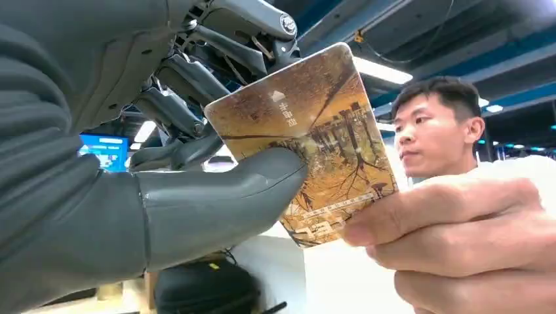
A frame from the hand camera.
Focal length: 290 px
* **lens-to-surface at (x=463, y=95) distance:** 58.9 centimeters
